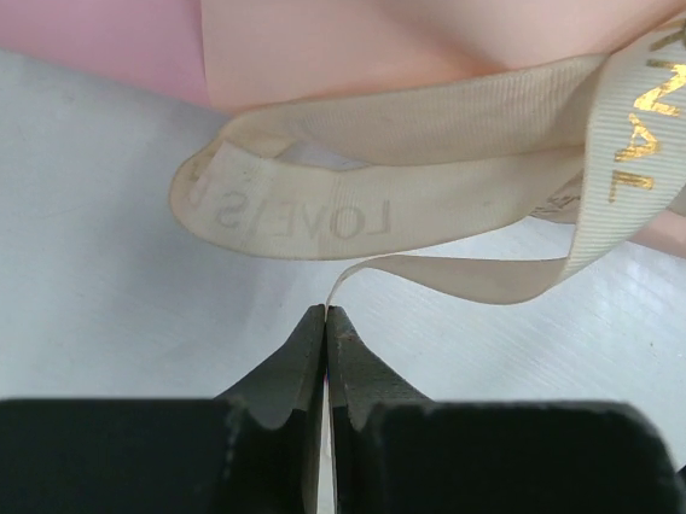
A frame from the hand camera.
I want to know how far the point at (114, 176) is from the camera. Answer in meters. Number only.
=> 0.166
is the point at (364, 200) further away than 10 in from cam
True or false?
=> false
